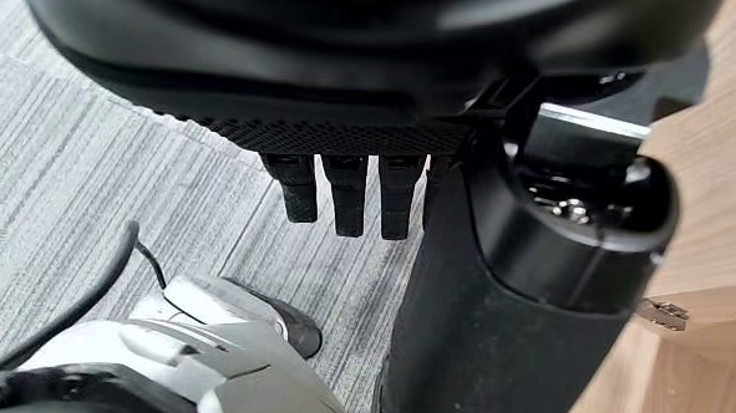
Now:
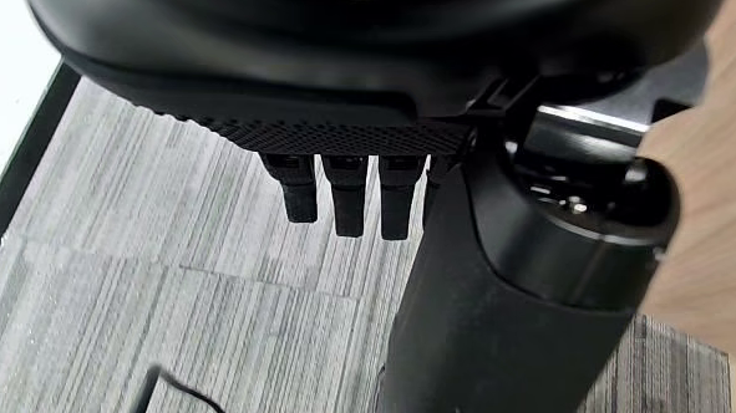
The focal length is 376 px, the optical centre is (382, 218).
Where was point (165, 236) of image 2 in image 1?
hidden
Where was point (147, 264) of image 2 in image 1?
[75, 86]
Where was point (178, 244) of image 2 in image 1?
hidden
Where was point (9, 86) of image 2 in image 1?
out of view
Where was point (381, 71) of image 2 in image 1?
on the gripper
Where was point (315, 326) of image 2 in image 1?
[223, 185]
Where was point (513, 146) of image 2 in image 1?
on the gripper
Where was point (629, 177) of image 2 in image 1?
on the gripper
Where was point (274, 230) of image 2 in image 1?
hidden
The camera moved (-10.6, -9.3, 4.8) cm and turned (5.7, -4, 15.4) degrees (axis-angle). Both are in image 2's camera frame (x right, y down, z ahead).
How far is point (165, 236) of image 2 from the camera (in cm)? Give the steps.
In image 1: hidden, so can't triangulate
Depth ≈ 63.4 cm
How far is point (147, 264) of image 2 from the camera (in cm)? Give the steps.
In image 1: (75, 86)
Lens distortion: small
With the camera's turn undone = (75, 86) rotated by (-5.7, 4, -15.4) degrees = (104, 208)
Disparity in y = 208 − 264 = -56 px
Pixels from centre = 208 − 218 = -10 px
Depth = (focal length × move down − pixels from centre × move ahead) / disparity = (376 × (-9.3) − (-10) × 4.8) / (-56) = (-3496.8 − (-48)) / (-56) = -3448.8 / (-56) = 61.6 cm
